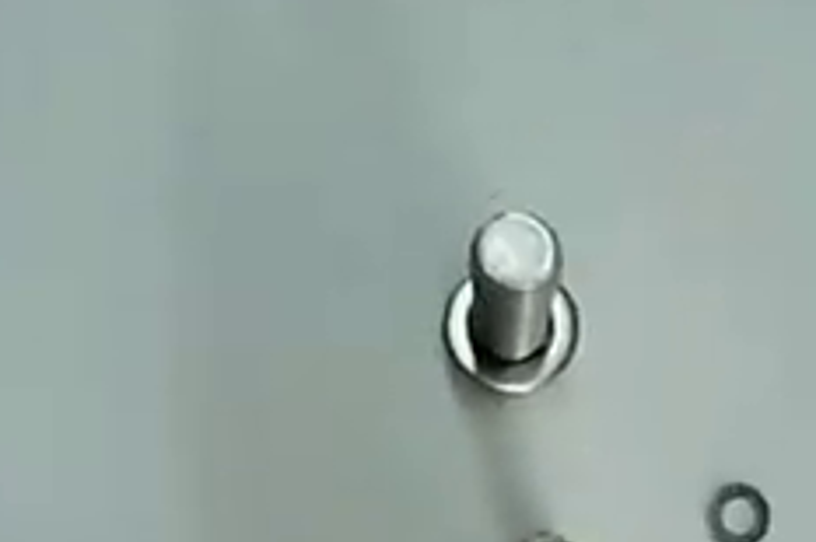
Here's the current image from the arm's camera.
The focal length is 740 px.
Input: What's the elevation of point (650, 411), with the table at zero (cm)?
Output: 0.0 cm.
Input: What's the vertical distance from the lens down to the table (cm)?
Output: 20.6 cm.
